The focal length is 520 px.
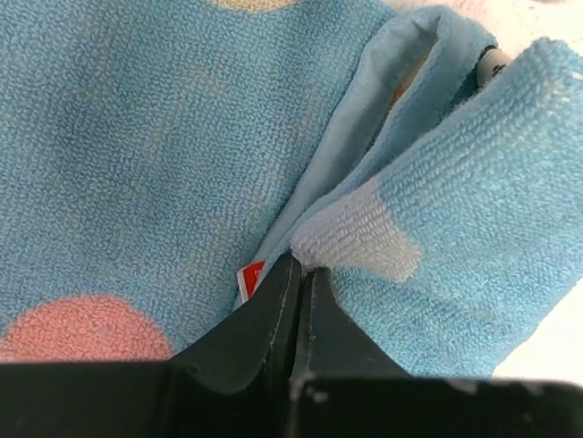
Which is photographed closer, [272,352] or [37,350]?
[272,352]

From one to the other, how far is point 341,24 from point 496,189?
0.068 metres

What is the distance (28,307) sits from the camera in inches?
5.52

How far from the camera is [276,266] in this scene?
0.446 feet

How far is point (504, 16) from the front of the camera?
15.9 cm

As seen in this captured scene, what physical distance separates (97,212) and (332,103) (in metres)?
0.071

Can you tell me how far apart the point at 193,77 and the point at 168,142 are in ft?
0.060

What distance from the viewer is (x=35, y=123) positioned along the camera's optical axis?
128 mm

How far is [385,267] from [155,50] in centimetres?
7.9

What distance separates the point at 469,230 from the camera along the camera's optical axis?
0.376 ft

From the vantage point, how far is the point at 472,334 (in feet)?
0.464

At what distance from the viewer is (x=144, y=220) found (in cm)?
14.3

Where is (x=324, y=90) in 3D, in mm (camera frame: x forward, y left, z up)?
(148, -10, 37)

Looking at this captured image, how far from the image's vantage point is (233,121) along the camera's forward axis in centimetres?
14.3

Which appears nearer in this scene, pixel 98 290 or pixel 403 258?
pixel 403 258

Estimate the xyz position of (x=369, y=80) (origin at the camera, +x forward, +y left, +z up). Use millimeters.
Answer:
(139, -21, 38)

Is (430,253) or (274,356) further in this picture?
(430,253)
